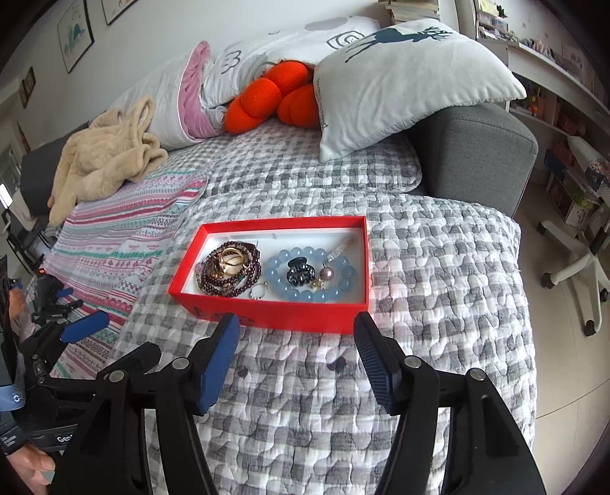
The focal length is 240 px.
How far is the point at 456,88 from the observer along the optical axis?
0.686 feet

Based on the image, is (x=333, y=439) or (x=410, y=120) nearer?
(x=333, y=439)

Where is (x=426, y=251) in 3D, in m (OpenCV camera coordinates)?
(0.145, -0.006, 0.237)

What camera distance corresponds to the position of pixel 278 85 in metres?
0.548

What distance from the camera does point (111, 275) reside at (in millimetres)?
401

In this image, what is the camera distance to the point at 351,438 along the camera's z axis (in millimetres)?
139

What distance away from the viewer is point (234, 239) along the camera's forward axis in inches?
10.05

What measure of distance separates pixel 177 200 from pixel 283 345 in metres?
0.425

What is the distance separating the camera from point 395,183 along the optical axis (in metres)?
0.357

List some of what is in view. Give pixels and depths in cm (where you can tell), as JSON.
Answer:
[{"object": "pale blue bead bracelet", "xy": [282, 288]}, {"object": "dark red bead bracelet", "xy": [214, 284]}, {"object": "small dark hair clip", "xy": [299, 272], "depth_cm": 19.5}, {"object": "thin silver ring", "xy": [259, 291]}, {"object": "orange cushion", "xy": [263, 99], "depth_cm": 55.9}, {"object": "beige garment", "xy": [103, 160]}]

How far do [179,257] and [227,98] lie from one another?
2.322 feet

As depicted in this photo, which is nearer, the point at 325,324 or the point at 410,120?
the point at 325,324

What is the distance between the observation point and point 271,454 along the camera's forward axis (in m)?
0.138

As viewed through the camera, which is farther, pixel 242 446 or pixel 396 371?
pixel 242 446

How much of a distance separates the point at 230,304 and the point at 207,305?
32 millimetres

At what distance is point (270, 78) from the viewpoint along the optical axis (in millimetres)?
538

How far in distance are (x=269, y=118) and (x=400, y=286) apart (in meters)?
0.770

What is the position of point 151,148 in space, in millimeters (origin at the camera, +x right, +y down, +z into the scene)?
(-530, -395, 659)
